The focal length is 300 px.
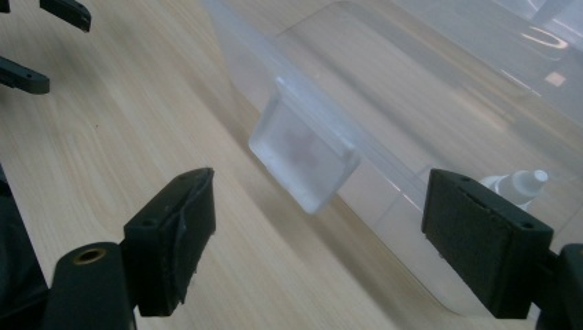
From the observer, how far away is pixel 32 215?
24.3cm

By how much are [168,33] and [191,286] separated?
267 mm

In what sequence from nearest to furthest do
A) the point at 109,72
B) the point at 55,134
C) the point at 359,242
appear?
the point at 359,242
the point at 55,134
the point at 109,72

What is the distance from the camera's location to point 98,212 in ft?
0.80

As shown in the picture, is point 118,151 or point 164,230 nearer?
point 164,230

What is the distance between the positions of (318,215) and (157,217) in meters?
0.18

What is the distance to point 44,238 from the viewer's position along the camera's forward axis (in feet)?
0.77

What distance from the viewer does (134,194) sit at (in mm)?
249

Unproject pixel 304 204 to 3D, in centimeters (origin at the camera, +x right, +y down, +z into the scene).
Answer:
(0.8, 2.4, 18.3)

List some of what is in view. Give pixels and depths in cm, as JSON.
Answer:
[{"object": "small white bottle", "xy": [520, 186], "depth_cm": 15.6}, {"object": "frosted latch", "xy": [307, 156], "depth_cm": 18.1}]

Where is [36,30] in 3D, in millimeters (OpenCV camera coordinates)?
(-287, -151, 335)

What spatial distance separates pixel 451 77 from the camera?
0.947 ft

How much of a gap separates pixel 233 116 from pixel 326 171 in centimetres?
13.9

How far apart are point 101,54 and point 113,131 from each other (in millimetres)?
105

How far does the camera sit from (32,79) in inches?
9.01

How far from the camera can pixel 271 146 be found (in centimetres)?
19.9

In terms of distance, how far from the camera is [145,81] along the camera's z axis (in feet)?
0.98

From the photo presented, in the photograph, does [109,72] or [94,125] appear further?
[109,72]
